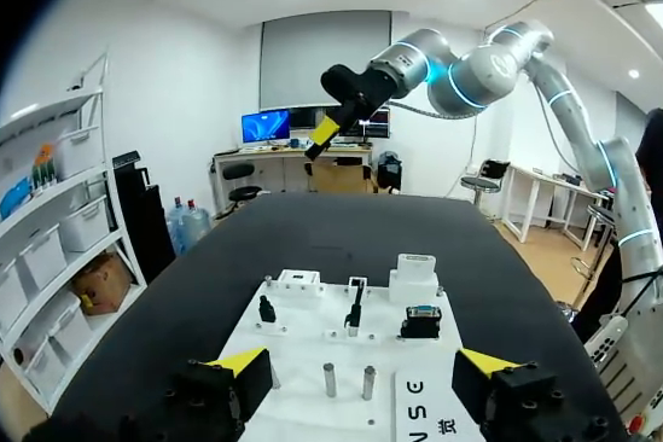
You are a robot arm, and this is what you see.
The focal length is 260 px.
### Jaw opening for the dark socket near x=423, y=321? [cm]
3.7 cm.

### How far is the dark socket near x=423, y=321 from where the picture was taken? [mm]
238 mm.

